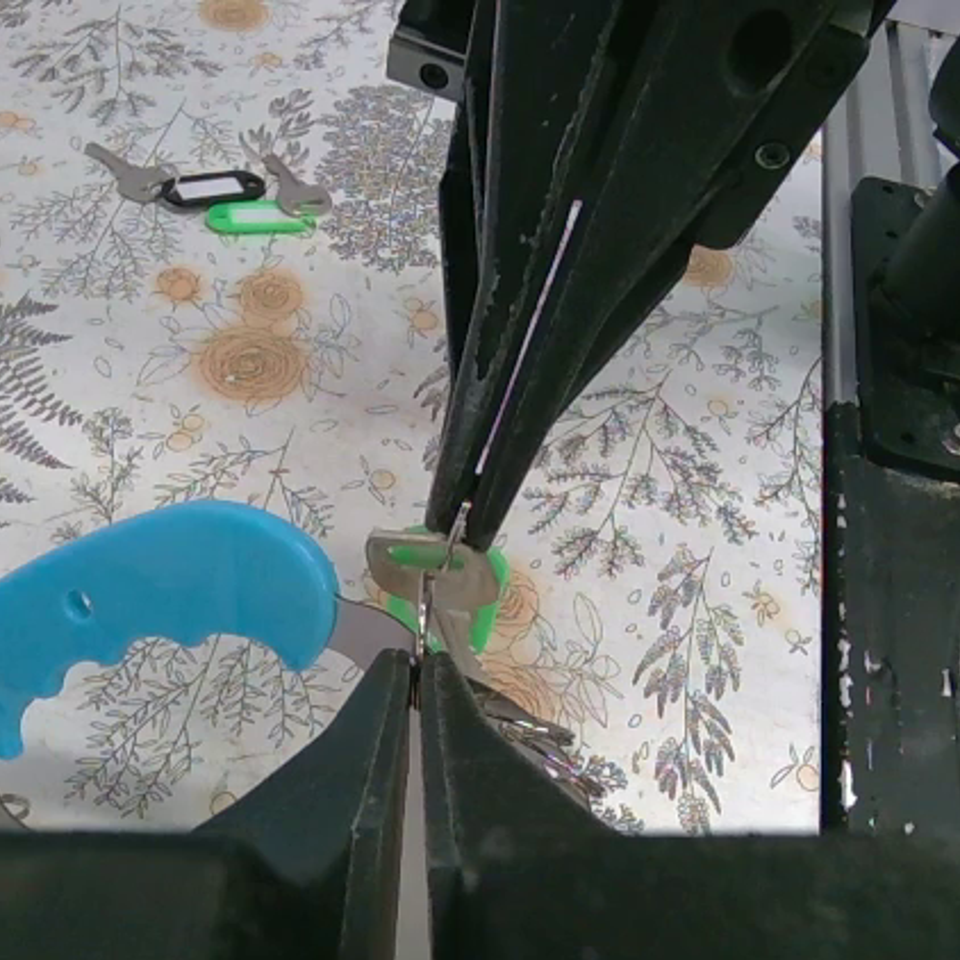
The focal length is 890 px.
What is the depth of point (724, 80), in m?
0.112
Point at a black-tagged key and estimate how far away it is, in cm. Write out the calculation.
Location: (192, 192)
Edges: (162, 195), (261, 184)
Size in the image = sqrt((261 - 162)^2 + (195 - 184)^2) = 100 px
Physical size: about 4.6 cm
Depth = focal length * physical size / size in the image = 890 * 4.6 / 100 = 40.9 cm
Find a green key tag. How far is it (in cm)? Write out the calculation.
Location: (237, 217)
Edges: (205, 217), (310, 217)
Size in the image = 310 - 205 = 105 px
Physical size: about 4.7 cm
Depth = focal length * physical size / size in the image = 890 * 4.7 / 105 = 39.8 cm
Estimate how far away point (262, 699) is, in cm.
27.6
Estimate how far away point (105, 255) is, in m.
0.379
